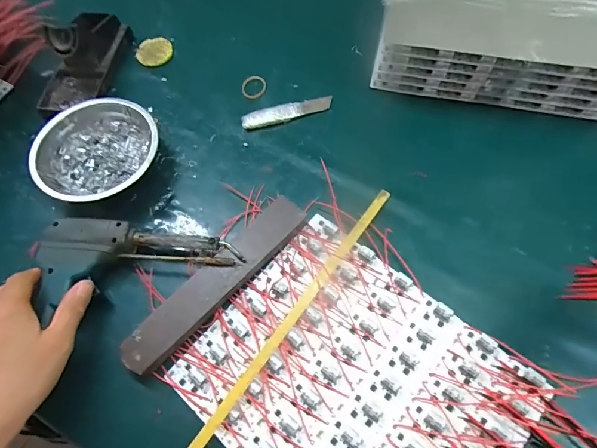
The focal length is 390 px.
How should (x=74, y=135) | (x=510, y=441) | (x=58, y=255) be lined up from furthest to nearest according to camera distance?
1. (x=74, y=135)
2. (x=58, y=255)
3. (x=510, y=441)

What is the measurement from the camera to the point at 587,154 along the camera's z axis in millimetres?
422

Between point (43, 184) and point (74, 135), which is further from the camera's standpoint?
point (74, 135)

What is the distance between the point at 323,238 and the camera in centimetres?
37.8

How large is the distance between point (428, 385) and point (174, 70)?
440 mm

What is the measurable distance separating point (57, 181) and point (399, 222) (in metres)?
0.345

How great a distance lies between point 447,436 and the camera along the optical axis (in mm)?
304

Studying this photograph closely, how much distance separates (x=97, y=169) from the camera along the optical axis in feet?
1.329

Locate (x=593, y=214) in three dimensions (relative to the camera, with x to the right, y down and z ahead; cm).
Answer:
(27.7, -0.9, 39.1)

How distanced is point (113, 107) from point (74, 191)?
0.333ft

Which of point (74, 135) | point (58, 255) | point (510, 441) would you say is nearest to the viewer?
point (510, 441)

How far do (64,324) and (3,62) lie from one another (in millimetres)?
377

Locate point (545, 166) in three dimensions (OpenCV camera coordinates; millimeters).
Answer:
(249, -58, 416)

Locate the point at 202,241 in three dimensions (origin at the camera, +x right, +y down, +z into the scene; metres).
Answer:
(-0.089, 0.016, 0.351)

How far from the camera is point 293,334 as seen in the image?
1.087 ft

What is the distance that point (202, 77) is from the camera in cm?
46.4

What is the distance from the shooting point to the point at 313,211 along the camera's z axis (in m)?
0.388

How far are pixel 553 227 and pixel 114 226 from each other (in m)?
0.413

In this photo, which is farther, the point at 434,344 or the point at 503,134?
the point at 503,134

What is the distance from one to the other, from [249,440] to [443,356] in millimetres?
171

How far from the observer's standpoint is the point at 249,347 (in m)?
0.332

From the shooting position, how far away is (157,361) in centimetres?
31.5

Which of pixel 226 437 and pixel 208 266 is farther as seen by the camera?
pixel 208 266
